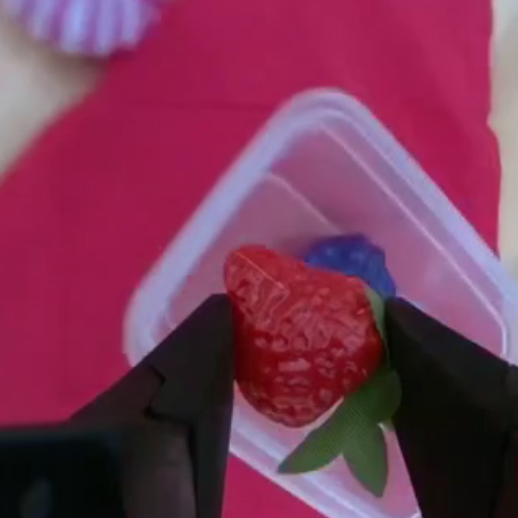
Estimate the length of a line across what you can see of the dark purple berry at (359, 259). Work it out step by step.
Actual size ≈ 3.5 cm
Endpoints: (315, 240), (389, 273)
Apparent size = sqrt((389 - 315)^2 + (273 - 240)^2) = 81 px
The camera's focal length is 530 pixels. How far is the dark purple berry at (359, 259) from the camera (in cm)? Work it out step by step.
Depth = focal length * actual size / apparent size = 530 * 3.5 / 81 = 22.9 cm
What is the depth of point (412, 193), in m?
0.21
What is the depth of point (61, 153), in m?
0.19
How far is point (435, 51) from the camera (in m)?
0.27
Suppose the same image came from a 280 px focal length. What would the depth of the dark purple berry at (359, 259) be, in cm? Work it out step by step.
Depth = focal length * actual size / apparent size = 280 * 3.5 / 81 = 12.1 cm
